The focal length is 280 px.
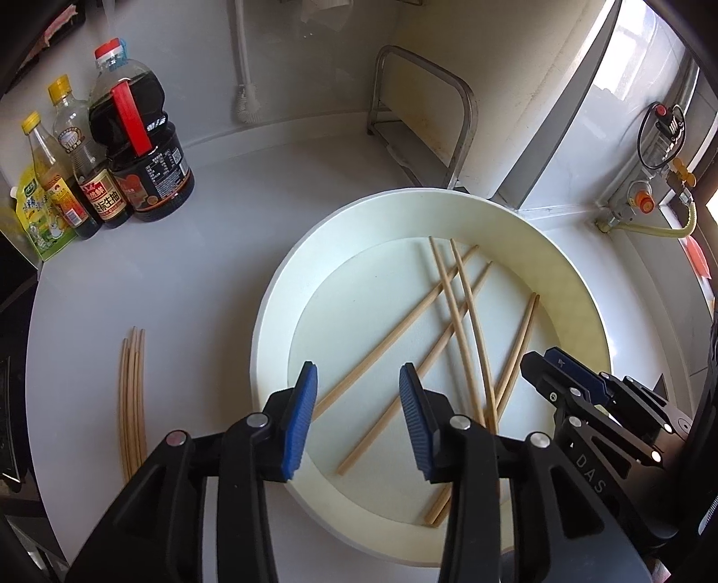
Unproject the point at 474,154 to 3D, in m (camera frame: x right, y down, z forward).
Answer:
(0.109, -0.138, 0.215)

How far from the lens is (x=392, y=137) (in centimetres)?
35.7

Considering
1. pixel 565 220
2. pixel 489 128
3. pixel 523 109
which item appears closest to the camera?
pixel 523 109

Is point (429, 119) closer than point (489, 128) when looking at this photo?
No

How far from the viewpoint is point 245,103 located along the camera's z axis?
279 mm

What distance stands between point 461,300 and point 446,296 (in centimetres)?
1.6

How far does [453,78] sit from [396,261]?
19.1cm

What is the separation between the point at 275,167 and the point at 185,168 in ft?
0.42

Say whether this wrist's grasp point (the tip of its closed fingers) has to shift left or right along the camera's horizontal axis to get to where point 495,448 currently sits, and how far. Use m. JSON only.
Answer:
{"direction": "right", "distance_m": 0.039}

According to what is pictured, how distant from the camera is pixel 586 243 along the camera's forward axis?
338 millimetres

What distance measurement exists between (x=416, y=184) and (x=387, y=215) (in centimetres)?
12.3

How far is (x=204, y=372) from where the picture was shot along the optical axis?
8.50 inches

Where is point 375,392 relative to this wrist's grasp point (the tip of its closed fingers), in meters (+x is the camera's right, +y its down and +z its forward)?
(0.013, 0.034, 0.068)

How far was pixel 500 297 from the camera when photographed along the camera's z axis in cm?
24.4

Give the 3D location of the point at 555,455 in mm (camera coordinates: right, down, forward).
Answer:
(58, 45, 55)

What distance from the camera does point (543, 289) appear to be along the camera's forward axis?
238 millimetres

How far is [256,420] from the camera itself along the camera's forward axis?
0.249 feet

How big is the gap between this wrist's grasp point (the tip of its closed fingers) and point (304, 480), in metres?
0.08

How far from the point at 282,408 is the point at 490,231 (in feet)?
0.81

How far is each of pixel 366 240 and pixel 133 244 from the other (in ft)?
1.02

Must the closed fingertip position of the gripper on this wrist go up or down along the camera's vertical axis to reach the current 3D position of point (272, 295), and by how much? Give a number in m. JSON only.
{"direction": "up", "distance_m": 0.038}

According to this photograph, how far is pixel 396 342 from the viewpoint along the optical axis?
217 mm

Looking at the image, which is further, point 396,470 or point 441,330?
point 441,330

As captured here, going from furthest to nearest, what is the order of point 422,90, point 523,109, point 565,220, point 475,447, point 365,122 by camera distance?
point 365,122 > point 565,220 > point 422,90 > point 523,109 > point 475,447

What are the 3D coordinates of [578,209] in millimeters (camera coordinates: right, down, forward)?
(352, -146, 317)

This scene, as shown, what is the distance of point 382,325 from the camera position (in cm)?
22.3

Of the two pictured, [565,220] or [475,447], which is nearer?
[475,447]
